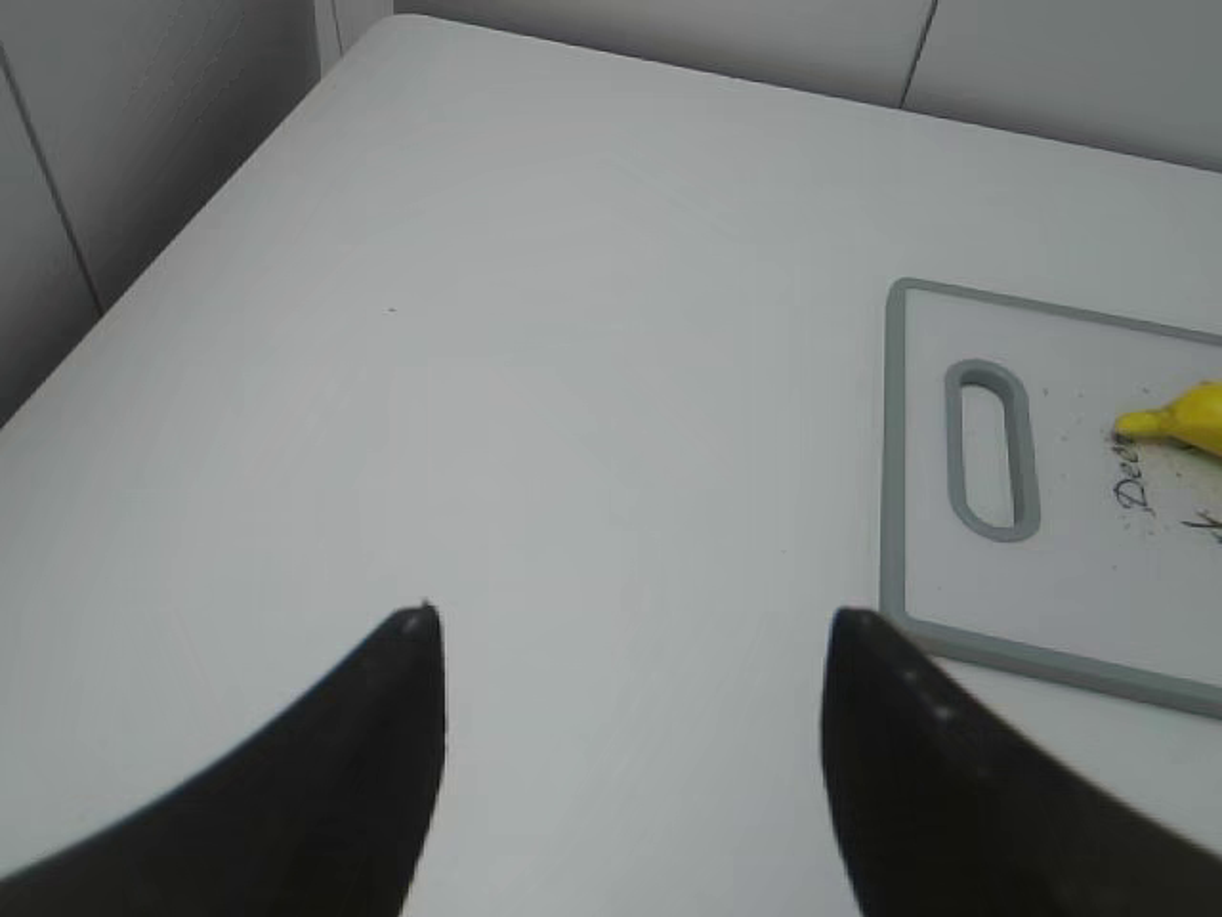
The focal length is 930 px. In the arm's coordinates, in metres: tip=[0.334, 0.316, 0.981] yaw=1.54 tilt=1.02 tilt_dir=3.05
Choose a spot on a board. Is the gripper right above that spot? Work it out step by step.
Board: pixel (1079, 581)
Where the gripper would land: below the image
Gap right in the image ≈ 0.217 m
Gap up in the image ≈ 0.150 m
Image right, in the arm's axes = (cos(yaw), sin(yaw)) = (cos(1.54), sin(1.54)) = (0.031, 1.000)
Image up, in the arm's axes = (-sin(yaw), cos(yaw)) = (-1.000, 0.031)
Move = gap right × image right + gap up × image up = 0.217 × (0.031, 1.000) + 0.150 × (-1.000, 0.031) = (-0.143, 0.222) m
New position = tip + move = (0.334, 0.316) + (-0.143, 0.222) = (0.191, 0.538) m
Distance to move = √((-0.143)² + 0.222²) = 0.264 m
Lined up (within 0.02 m)? 0.264 ≥ 0.02, so no
